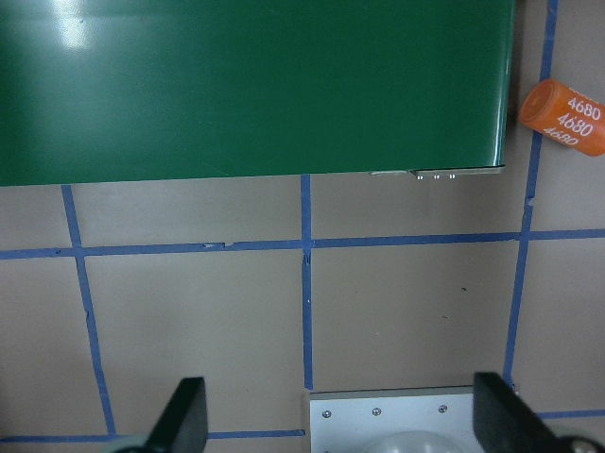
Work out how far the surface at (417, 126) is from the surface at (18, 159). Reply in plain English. I'd say 339 mm.
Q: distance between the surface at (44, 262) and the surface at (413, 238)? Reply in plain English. Around 401 mm.
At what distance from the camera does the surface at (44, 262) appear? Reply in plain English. The surface at (44, 262) sits about 477 mm away.
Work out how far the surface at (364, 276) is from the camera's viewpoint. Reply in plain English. Maybe 488 mm.
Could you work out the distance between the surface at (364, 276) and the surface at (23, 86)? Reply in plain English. It comes to 366 mm.
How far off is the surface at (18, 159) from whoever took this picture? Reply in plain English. Maybe 372 mm.
